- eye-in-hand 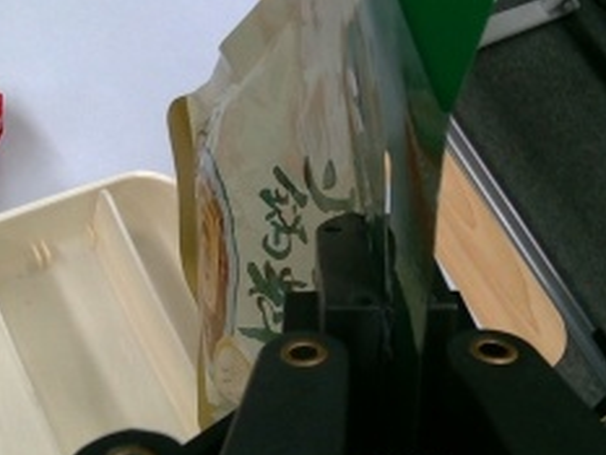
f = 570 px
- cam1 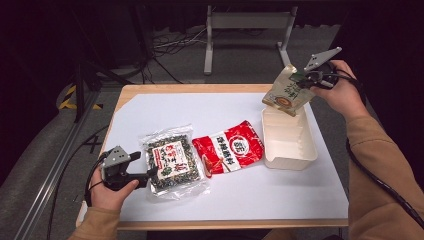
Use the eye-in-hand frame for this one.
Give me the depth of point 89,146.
~11.7 inches
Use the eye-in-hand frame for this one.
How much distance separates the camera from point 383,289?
~3.2 inches
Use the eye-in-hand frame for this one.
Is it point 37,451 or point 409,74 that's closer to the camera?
Point 409,74
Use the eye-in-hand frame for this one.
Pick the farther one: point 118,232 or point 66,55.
Point 66,55
